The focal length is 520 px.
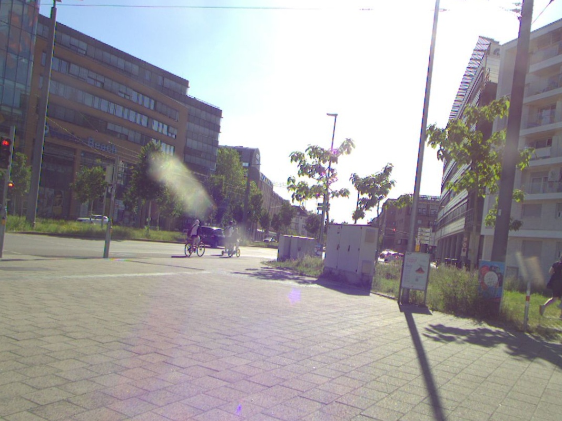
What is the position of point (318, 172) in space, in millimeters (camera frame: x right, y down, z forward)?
(1645, -1587, 22777)

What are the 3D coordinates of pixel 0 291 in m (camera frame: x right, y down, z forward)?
(-4.59, 1.28, 8.59)

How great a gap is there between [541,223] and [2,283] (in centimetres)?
4228

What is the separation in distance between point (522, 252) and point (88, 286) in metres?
42.5

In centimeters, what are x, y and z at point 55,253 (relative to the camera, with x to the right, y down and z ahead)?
(-801, 150, 1872)

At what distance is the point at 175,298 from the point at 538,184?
40.5 m

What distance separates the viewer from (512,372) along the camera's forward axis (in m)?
6.20

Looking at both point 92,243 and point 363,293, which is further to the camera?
point 92,243

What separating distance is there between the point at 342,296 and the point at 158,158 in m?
26.0

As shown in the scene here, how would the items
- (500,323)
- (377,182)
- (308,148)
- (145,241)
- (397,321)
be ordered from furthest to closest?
1. (145,241)
2. (377,182)
3. (308,148)
4. (500,323)
5. (397,321)

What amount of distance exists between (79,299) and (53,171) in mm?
73189

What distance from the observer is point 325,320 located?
8813mm

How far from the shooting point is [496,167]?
14.5 meters

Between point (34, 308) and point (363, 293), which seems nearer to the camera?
point (34, 308)

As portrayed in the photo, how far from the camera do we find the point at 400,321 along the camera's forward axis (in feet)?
31.2

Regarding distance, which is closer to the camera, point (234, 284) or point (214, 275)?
point (234, 284)

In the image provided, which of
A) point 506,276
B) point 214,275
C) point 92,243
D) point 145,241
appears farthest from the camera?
point 145,241

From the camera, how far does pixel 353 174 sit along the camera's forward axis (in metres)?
33.5

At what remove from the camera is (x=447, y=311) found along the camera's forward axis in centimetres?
1156

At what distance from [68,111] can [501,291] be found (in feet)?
248

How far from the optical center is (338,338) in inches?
284

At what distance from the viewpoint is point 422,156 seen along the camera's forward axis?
12920mm

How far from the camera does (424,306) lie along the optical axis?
12.1 m
